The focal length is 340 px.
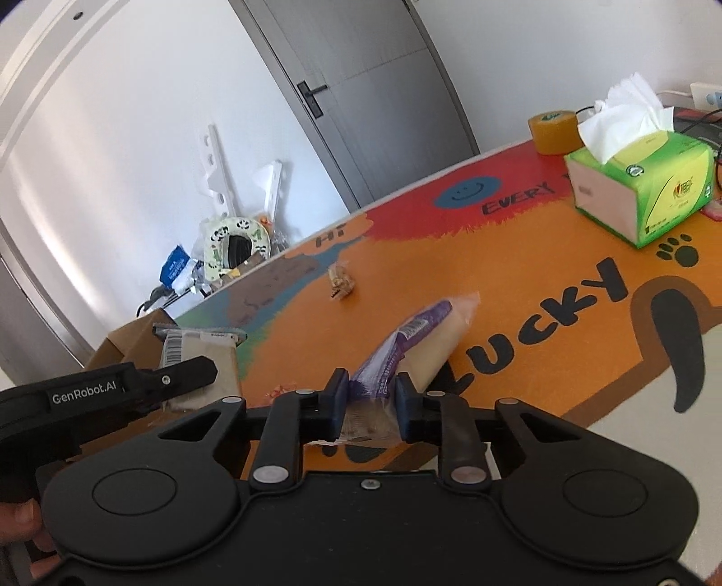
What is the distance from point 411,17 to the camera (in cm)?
136.5

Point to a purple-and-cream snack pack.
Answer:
[415, 346]

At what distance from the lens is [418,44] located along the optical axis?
1461 millimetres

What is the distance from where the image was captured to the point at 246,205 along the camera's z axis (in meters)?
1.805

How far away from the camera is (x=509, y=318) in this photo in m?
0.226

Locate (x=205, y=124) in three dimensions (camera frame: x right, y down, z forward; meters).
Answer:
(-0.930, -0.969, 1.549)

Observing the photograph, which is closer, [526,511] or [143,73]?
[526,511]

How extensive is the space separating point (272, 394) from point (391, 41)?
6.193 feet

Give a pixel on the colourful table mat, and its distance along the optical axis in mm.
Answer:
[519,279], 250 mm

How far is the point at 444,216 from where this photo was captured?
15.43 inches

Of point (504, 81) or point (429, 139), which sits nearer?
point (504, 81)

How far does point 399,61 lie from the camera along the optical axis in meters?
1.509

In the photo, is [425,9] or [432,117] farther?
[432,117]

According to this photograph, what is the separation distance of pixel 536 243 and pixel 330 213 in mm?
1766

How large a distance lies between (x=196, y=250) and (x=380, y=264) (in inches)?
62.42

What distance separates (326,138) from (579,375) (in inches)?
72.05

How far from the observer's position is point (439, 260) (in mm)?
323

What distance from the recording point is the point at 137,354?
0.854 feet

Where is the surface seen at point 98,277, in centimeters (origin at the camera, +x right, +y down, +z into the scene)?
(-205.3, -14.6, 191.6)
